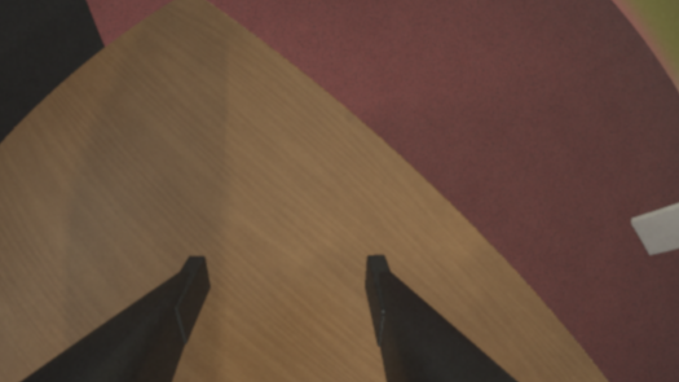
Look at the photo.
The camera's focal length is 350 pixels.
How far away does the point at (283, 334) sit from the point where this was shot?
13.7 cm
How far away does the point at (260, 277) sit from the point where this was shot?
14.2 cm
How far away does the point at (27, 134) sit from the point where this was shot?
12.7 cm
